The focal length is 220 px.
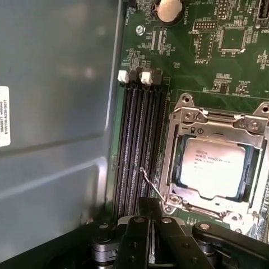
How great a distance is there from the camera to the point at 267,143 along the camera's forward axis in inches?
5.97

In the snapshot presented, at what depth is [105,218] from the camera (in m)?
0.218

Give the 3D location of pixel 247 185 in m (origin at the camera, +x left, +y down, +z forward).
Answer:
(-0.081, 0.037, 0.159)

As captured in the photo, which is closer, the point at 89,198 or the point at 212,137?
the point at 212,137

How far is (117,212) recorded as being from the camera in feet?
0.690

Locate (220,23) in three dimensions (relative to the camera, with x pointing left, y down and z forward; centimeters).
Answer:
(-6.2, -7.9, 15.9)

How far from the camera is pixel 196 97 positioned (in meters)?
0.170

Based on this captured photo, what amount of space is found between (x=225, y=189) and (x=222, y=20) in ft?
0.397

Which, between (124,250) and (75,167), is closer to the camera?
(124,250)

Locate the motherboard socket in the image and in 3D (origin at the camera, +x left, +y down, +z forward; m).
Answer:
[220, 120], at (-0.062, -0.010, 0.159)

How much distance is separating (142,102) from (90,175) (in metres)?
0.079

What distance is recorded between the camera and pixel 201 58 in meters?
0.166

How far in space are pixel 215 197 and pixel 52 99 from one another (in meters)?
0.134

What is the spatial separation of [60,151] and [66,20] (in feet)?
0.273

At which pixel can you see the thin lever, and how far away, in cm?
[154, 187], 19.2 cm

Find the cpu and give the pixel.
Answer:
[212, 169]

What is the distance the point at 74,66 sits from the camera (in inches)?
5.84

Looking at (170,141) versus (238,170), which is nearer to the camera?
(238,170)

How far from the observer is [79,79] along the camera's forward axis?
15.6cm

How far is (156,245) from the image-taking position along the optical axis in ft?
0.350
